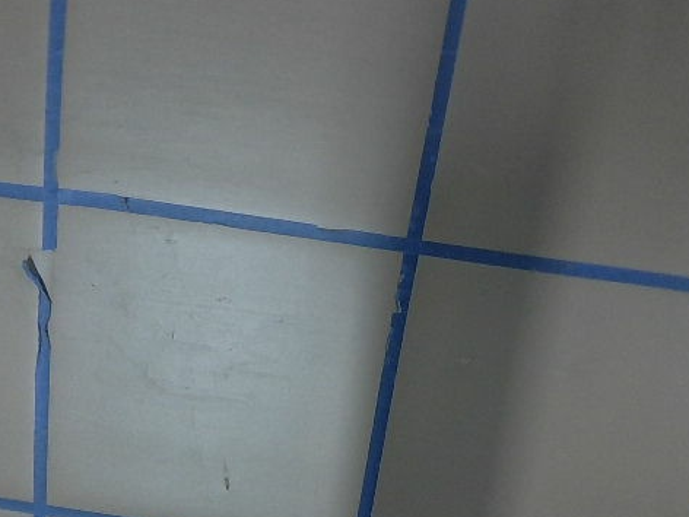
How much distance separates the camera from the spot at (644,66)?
16.5 in
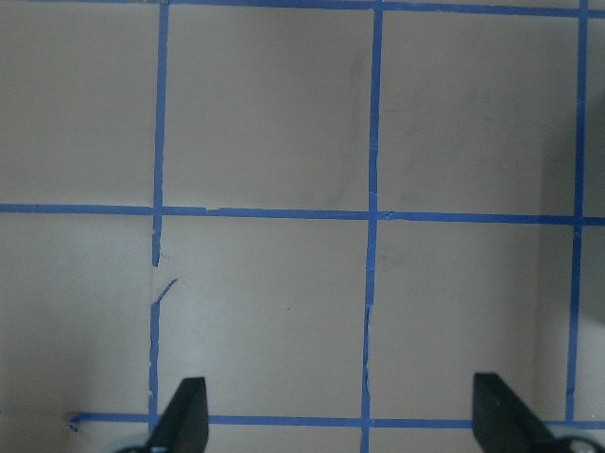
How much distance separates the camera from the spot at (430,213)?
19.9 in
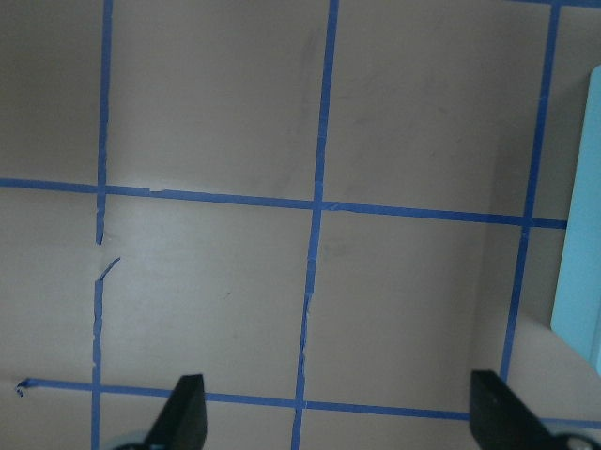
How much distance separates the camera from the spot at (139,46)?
18.7 in
